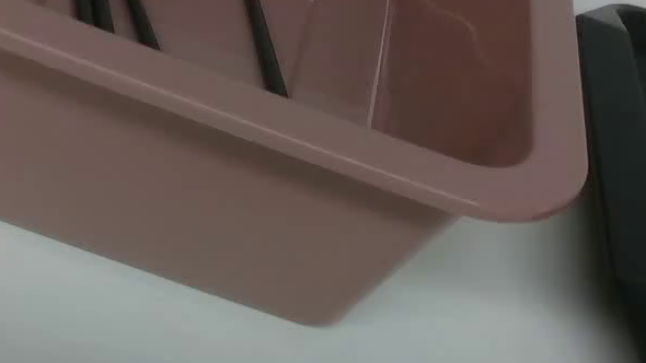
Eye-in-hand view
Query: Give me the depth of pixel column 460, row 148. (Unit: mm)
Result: 298 millimeters
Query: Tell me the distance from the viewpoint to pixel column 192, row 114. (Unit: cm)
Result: 20.7 centimeters
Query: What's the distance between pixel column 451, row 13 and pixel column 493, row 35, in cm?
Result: 5.8 centimeters
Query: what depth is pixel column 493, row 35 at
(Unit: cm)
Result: 32.2 centimeters
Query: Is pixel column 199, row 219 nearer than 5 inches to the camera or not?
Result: no
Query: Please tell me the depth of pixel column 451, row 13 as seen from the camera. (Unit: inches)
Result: 14.9 inches
